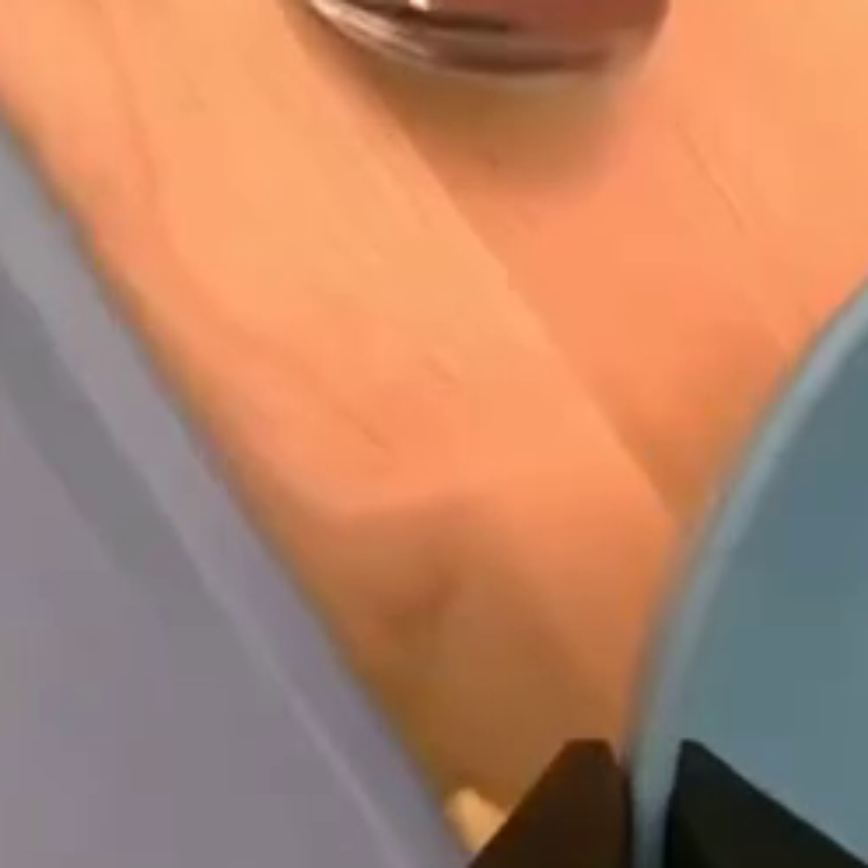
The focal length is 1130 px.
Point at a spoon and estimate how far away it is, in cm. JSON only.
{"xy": [463, 12], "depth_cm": 15.0}
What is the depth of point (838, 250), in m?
0.184
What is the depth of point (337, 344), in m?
0.173
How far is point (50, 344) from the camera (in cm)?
16.7
